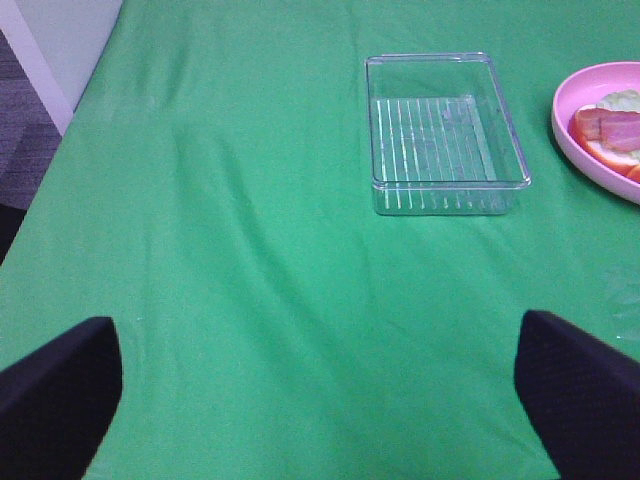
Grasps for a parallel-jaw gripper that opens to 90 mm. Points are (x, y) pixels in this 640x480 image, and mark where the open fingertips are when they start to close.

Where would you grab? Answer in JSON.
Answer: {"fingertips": [[473, 131], [519, 129]]}

